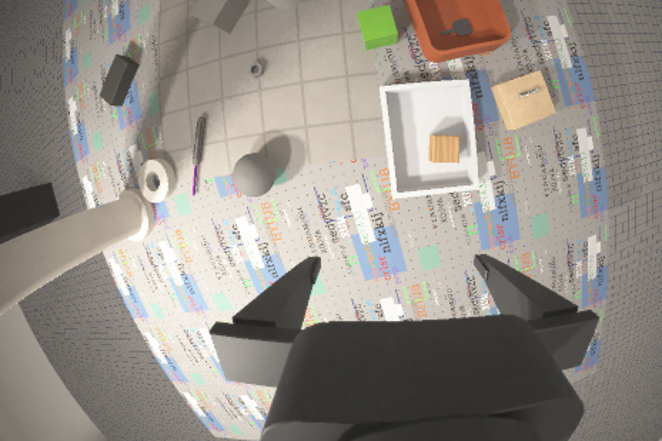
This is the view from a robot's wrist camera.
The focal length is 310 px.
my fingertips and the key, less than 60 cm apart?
yes

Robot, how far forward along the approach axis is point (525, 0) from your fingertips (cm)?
26.8 cm

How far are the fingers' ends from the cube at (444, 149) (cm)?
24.2 cm

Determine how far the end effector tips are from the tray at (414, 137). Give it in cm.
27.0 cm

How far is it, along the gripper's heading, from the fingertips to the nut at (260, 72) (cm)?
26.5 cm

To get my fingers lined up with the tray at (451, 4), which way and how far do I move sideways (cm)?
9.0 cm to the right

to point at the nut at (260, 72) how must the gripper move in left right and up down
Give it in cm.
16.2 cm to the left / 13.9 cm up

